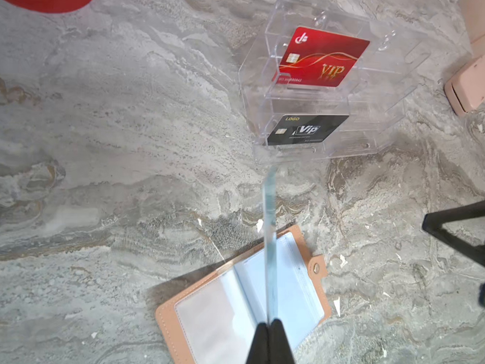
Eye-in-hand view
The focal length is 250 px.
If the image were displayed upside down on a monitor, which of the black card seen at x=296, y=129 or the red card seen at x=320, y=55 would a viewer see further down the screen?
The red card
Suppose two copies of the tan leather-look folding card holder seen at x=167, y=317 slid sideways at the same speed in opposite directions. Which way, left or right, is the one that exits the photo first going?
Left
